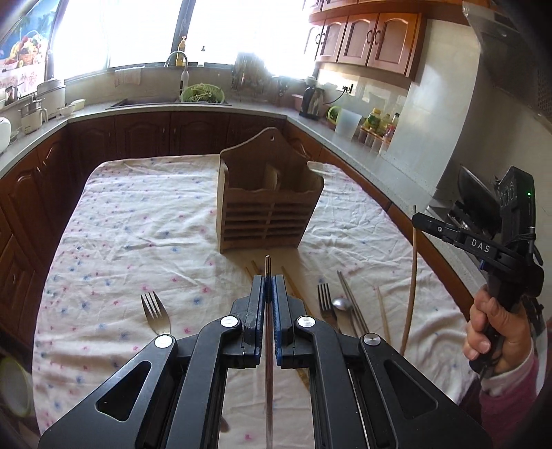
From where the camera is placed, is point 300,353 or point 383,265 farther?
point 383,265

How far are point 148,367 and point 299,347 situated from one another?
52mm

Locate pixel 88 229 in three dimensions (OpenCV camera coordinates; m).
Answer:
(-0.329, 0.005, 0.296)

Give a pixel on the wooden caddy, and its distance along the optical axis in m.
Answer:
[268,204], 0.299 m

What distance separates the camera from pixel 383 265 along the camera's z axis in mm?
387

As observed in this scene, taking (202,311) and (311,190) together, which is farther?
(311,190)

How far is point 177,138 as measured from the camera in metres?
1.120

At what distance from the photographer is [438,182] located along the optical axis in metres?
0.663

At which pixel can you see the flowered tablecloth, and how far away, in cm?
[144, 214], 35.9 cm

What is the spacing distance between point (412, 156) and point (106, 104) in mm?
1891

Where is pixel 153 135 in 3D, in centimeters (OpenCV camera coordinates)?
(-66.0, -53.8, 105.3)

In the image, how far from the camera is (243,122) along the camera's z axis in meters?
1.184

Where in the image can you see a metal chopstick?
[267, 273]

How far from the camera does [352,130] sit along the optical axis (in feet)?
3.351

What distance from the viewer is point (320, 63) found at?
1.549 m

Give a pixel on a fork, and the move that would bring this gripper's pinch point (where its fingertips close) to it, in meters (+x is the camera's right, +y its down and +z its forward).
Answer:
[324, 301], offset (0.088, 0.075, 0.164)

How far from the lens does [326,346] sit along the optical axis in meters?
0.062

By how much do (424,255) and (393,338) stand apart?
1.129ft

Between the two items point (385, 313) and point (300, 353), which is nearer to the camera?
point (300, 353)

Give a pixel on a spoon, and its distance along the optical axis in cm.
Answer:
(342, 305), 29.7 cm

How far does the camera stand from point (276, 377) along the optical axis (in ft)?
0.661

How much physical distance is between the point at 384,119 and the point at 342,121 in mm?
365
